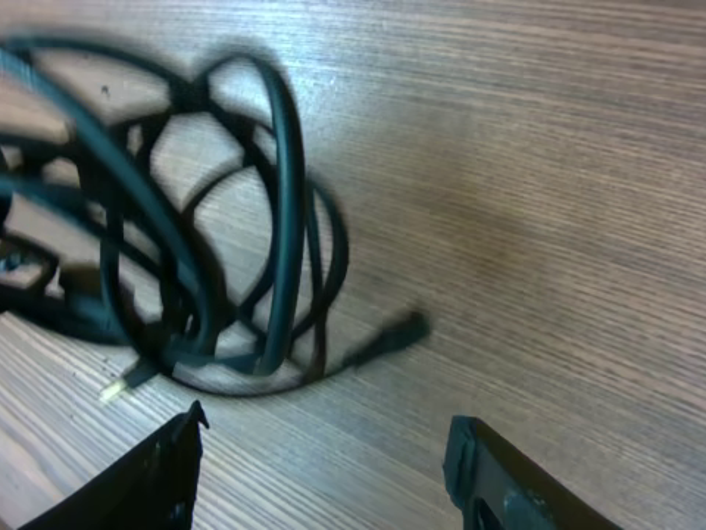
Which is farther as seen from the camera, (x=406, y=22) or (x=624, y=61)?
(x=406, y=22)

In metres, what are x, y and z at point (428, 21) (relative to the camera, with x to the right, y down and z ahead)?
(0.036, -0.117, 0.230)

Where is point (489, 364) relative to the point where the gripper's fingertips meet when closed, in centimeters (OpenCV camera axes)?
(7.0, 1.3, 13.7)

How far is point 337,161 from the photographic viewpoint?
0.255m

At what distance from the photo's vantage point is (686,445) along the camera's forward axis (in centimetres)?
20.2

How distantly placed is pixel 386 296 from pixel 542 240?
0.080 meters

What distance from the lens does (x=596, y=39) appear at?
20.3cm

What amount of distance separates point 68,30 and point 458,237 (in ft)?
1.043

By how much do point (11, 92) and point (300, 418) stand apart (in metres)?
0.345

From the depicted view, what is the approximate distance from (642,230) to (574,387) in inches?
2.91

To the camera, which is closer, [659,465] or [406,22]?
[659,465]

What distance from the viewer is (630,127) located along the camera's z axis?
20.0 cm

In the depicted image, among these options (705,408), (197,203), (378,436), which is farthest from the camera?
(197,203)

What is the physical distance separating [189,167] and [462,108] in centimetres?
17.1

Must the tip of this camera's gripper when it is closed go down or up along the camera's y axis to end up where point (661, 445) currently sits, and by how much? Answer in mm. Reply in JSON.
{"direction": "down", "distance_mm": 41}

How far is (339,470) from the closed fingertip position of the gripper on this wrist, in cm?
19.4

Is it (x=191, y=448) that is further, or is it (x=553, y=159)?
(x=553, y=159)

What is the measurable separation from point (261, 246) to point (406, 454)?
141 mm

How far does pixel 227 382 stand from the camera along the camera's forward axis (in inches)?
11.75

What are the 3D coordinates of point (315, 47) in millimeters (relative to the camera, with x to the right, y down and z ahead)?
(-20, -117, 255)

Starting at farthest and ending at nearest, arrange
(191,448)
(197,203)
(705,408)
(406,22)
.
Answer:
1. (197,203)
2. (406,22)
3. (705,408)
4. (191,448)

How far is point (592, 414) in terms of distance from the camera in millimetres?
215

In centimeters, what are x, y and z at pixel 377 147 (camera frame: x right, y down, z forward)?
(1.2, -6.0, 24.5)

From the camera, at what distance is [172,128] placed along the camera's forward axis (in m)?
0.300

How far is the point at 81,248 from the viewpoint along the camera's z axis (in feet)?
1.132

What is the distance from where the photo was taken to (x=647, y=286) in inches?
7.98

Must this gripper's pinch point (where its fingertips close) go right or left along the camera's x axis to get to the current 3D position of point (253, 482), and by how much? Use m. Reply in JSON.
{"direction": "left", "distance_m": 0.058}
